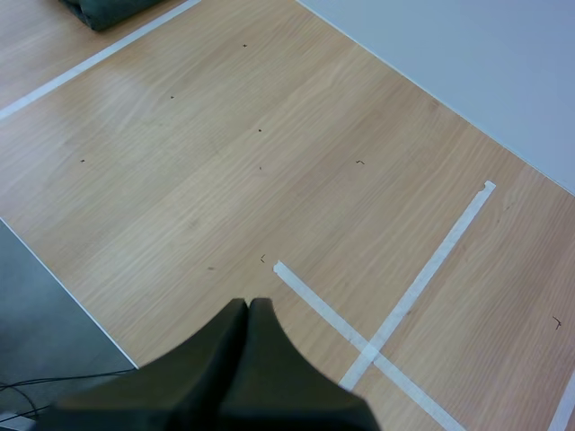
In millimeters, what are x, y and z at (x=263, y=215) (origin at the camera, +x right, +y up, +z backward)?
(-28, 2, -357)

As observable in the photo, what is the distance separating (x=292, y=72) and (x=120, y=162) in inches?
9.05

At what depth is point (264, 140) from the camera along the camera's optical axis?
1.283 ft

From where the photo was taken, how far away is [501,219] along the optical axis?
0.383 meters

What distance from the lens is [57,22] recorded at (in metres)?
0.425

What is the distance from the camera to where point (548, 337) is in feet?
1.111

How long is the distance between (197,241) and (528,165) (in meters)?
0.395

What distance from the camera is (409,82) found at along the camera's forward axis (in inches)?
17.58

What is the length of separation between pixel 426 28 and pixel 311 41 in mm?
165

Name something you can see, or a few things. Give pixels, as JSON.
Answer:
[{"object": "towel", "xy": [108, 8]}]

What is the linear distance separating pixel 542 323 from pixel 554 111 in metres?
0.276

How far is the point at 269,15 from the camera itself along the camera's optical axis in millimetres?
467

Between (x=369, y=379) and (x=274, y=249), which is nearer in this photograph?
(x=369, y=379)

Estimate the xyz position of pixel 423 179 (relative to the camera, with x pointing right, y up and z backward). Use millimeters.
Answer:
(150, 45, -393)

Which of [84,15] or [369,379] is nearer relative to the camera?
[369,379]

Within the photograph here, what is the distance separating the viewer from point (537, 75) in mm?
465

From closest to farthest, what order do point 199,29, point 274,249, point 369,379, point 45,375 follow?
1. point 369,379
2. point 274,249
3. point 199,29
4. point 45,375

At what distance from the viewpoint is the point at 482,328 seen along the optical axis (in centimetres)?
33.6
